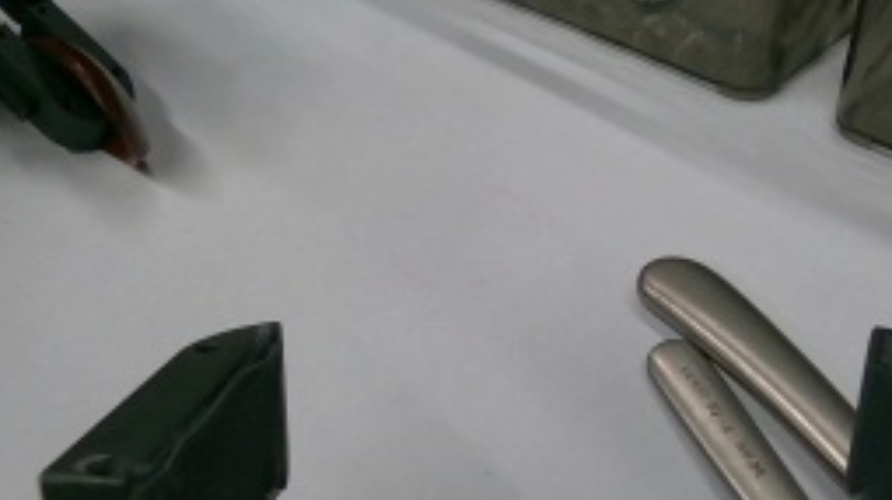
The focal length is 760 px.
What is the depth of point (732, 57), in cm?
21.8
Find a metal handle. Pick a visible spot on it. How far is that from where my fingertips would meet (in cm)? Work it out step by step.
Where the fingertips would meet: pixel (552, 352), depth ≈ 11.2 cm
Metal handle: pixel (690, 298), depth ≈ 17.1 cm
Ahead = object depth - fingertip depth = 17.1 - 11.2 = 5.9 cm
Right of the fingertips ≈ 3.6 cm
Down from the fingertips ≈ -0.9 cm
Straight-line distance = sqrt(ahead^2 + right^2 + down^2) = sqrt(5.9^2 + 3.6^2 + (-0.9)^2) = 7.0 cm
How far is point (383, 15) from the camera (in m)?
0.294
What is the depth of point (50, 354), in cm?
19.6
